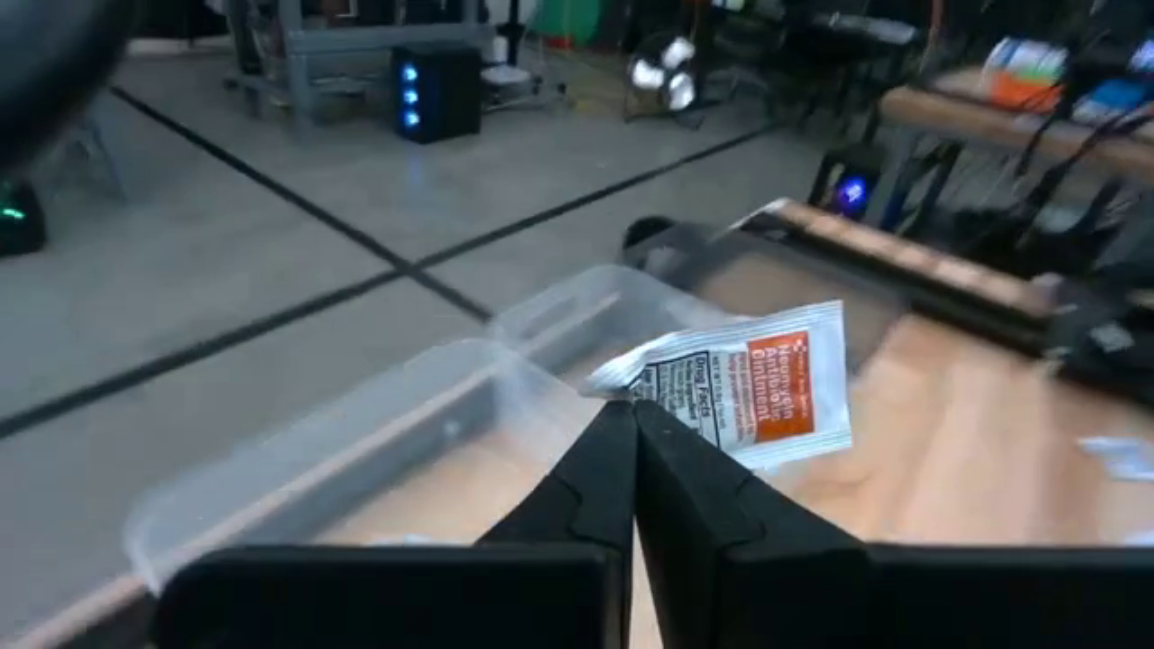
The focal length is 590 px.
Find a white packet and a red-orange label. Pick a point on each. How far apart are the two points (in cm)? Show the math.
White packet: pixel (747, 377), depth ≈ 13.1 cm
Red-orange label: pixel (779, 352), depth ≈ 13.2 cm
Difference across the image ≈ 0.9 cm
Depth difference = 13.2 − 13.1 = 0.1 cm
Distance = √(difference across the image² + depth difference²) = √(0.9² + 0.1²) = 0.9 cm
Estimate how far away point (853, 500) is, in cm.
38.1
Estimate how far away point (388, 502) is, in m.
0.334
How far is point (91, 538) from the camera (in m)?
1.162
